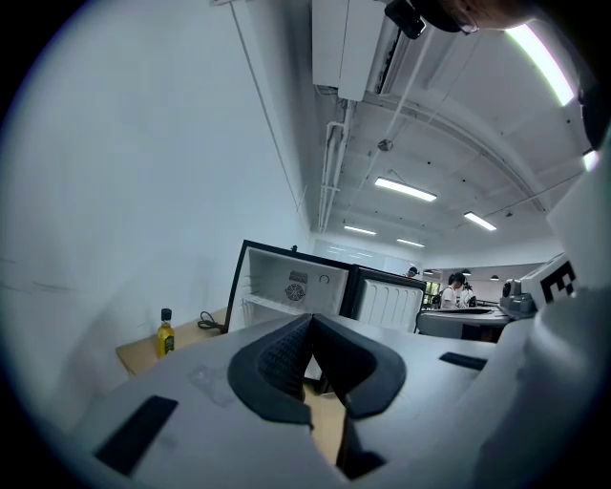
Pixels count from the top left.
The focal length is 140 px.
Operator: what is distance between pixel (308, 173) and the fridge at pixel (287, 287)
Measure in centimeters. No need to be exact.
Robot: 234cm.
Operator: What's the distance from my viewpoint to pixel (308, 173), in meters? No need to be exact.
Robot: 2.45m.
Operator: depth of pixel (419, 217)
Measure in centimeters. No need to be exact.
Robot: 351cm.
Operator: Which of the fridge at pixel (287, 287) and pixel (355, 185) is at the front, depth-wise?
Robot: The fridge at pixel (287, 287).
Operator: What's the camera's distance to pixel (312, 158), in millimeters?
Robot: 2394mm.
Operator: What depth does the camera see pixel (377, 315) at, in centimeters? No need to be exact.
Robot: 41cm.
